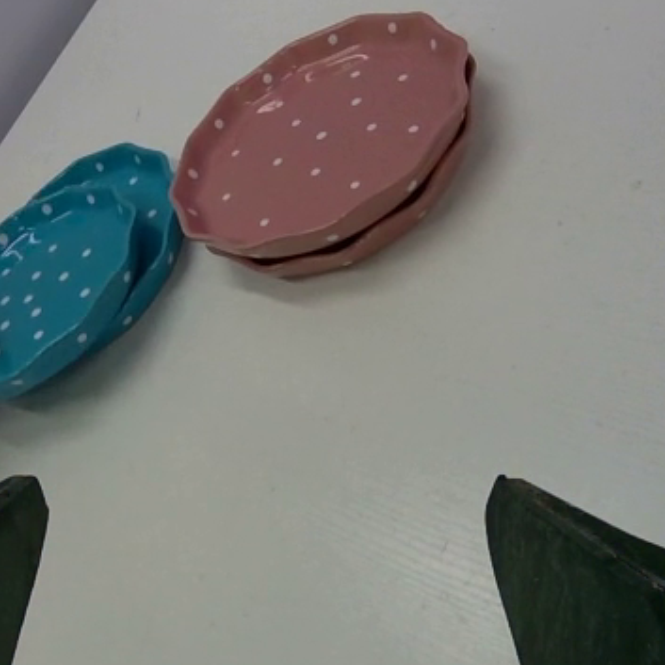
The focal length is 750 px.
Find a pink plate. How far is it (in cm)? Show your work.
Location: (328, 136)
Edge pixels: (191, 237), (461, 39)
Apparent span = sqrt((461 - 191)**2 + (237 - 39)**2) = 335 px
Physical span ~ 19.0 cm
Depth = focal length * physical span / apparent span = 750 * 19.0 / 335 = 42.5 cm
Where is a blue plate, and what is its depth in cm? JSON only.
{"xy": [44, 283], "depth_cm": 52.9}
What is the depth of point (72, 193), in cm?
55.9
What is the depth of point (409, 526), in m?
0.34
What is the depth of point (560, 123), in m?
0.40
